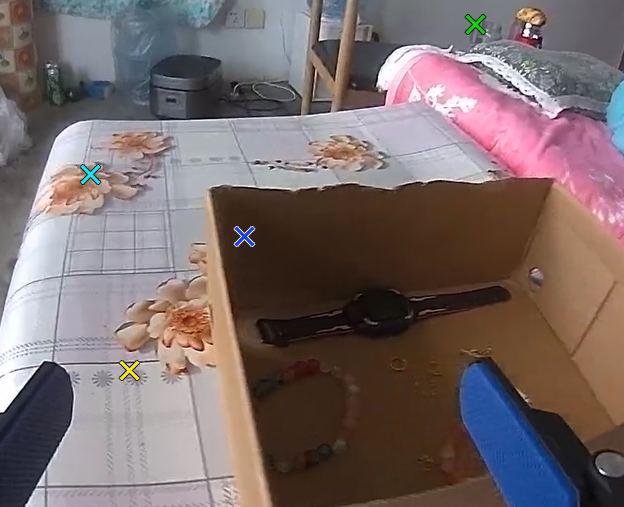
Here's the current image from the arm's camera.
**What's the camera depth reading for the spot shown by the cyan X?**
20.3 inches

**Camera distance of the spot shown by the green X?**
84.6 inches

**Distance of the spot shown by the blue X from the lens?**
13.4 inches

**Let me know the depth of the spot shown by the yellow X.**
12.6 inches

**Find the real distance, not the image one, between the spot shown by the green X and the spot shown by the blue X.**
90.6 inches

